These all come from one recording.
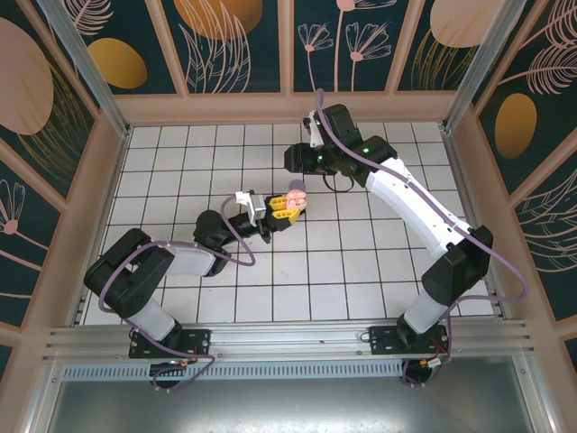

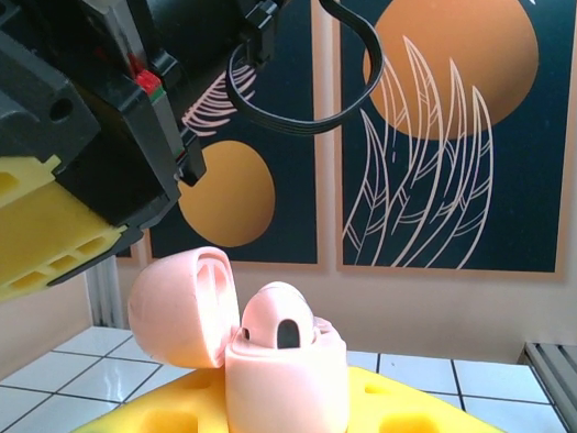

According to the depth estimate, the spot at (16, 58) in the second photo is 89 millimetres from the camera.
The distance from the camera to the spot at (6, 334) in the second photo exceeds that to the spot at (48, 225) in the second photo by 482 millimetres.
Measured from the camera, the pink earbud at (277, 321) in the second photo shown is 68 millimetres away.
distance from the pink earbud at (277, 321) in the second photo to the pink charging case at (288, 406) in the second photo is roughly 13 millimetres
